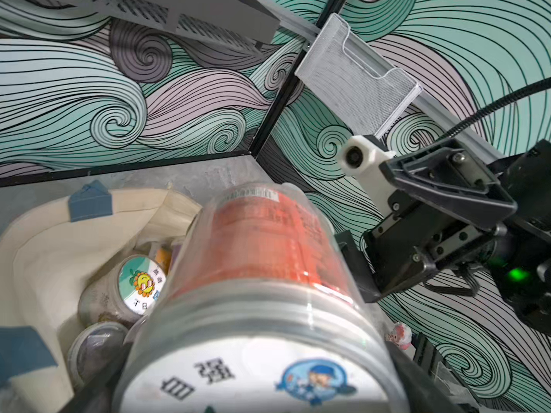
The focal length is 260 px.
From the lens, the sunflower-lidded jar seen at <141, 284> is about 337 millimetres away.
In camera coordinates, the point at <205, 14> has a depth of 325 millimetres.
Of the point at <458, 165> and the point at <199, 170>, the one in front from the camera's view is the point at <458, 165>.
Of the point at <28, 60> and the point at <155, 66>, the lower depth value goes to the point at <28, 60>.
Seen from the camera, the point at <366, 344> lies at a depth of 75 millimetres.
